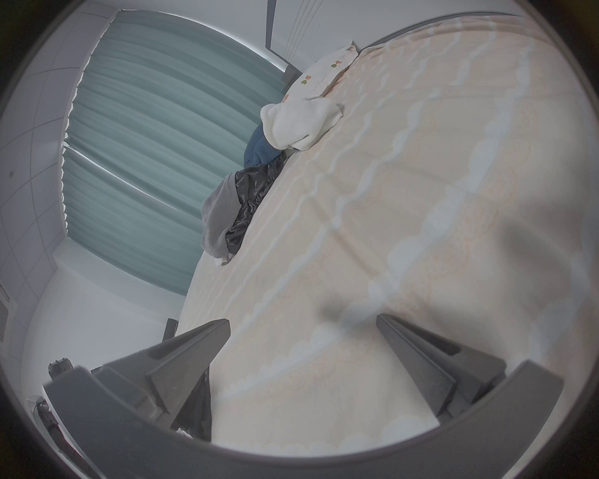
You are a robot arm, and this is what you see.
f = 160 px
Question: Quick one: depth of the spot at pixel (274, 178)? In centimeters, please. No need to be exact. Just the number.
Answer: 40

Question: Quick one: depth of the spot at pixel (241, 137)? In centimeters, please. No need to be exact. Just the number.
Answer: 127

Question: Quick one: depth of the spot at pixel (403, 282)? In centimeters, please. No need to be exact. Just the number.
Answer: 8

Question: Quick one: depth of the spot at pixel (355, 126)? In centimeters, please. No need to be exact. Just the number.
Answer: 19

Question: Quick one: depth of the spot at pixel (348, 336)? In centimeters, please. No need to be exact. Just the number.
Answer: 9

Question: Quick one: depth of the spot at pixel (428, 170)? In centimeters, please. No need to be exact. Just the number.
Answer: 9

